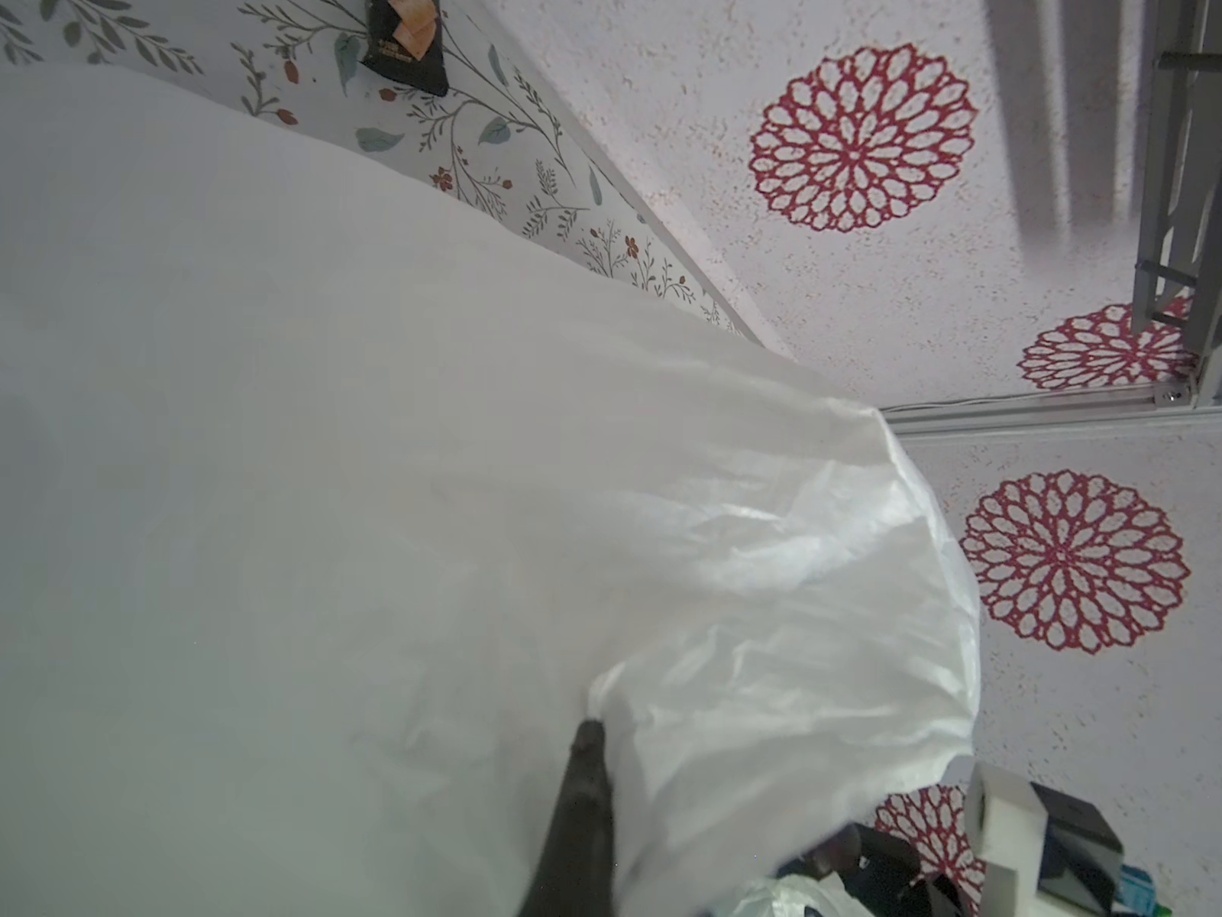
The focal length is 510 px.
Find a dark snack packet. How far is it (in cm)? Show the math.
Position in the image: (406, 59)
Edge pixels: (369, 48), (441, 48)
Apparent span = 441 − 369 = 72 px
True span ≈ 4.0 cm
Distance from the camera = focal length × true span / apparent span = 510 × 4.0 / 72 = 28.3 cm
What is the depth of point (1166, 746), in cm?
54.3
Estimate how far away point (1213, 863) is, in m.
0.50
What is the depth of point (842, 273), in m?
0.57
